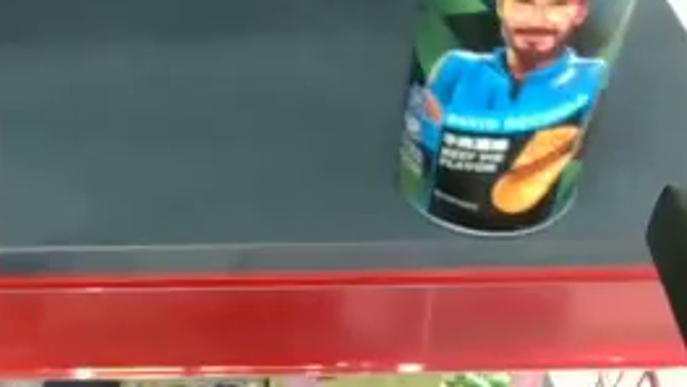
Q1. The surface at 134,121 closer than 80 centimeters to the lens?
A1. Yes.

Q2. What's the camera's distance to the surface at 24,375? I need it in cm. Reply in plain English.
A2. Seen from the camera, the surface at 24,375 lies at a depth of 29.2 centimeters.

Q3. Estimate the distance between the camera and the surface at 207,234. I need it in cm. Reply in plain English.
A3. The distance from the camera to the surface at 207,234 is 29.5 centimeters.

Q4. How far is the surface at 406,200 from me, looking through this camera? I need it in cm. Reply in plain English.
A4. The estimated depth of the surface at 406,200 from the camera is 31.7 centimeters.

